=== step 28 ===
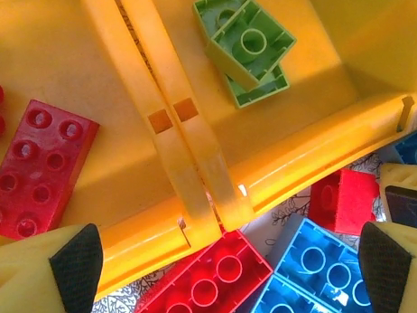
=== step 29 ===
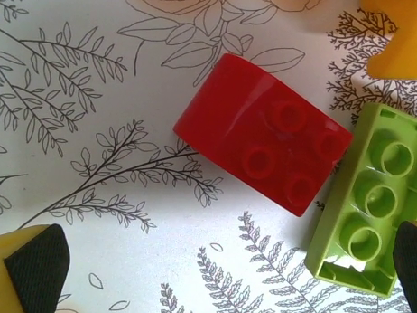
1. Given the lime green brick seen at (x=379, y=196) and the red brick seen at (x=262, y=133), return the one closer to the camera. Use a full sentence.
Of the two, the lime green brick seen at (x=379, y=196) and the red brick seen at (x=262, y=133), the one nearest the camera is the red brick.
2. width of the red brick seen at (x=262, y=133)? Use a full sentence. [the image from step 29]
For the red brick seen at (x=262, y=133), the width is 3.1 centimetres.
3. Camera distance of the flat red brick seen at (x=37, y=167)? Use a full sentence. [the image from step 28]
From the lens, the flat red brick seen at (x=37, y=167) is about 16.7 centimetres away.
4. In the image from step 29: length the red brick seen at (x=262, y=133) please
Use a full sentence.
The object referred to as the red brick seen at (x=262, y=133) is roughly 5.0 centimetres long.
